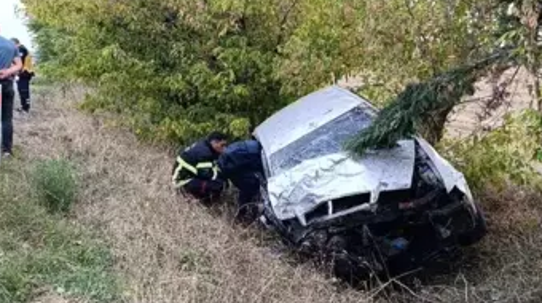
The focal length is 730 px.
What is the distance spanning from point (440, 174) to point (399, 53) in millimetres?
1726

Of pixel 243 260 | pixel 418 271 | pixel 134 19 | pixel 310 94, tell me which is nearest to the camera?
pixel 243 260

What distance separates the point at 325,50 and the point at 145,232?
3.68m

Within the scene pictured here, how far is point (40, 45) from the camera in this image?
26.6 meters

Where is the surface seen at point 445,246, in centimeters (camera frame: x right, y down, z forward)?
(153, 83, 636)

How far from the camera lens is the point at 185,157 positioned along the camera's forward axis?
7799 millimetres

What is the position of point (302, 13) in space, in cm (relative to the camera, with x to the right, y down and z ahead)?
(38, -168, 891)

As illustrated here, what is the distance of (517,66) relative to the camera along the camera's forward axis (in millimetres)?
5680

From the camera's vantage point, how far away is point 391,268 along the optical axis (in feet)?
21.0

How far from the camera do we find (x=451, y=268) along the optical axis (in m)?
7.24

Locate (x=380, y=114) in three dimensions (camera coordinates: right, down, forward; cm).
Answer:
(94, -32, 627)

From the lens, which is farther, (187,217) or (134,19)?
(134,19)

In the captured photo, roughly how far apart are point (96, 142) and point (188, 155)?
9.45 feet

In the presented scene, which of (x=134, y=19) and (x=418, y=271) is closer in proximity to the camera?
(x=418, y=271)

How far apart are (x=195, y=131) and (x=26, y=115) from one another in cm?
647

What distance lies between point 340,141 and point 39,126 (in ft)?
24.1

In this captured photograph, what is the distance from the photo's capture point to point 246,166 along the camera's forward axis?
719cm

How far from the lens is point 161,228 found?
6.13 metres

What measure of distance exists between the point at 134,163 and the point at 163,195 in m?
1.78

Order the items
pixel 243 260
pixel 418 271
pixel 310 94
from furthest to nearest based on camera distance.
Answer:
pixel 310 94 > pixel 418 271 > pixel 243 260

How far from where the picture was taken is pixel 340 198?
5956 millimetres

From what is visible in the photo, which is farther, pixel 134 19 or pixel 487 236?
pixel 134 19

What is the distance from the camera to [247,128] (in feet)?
30.6
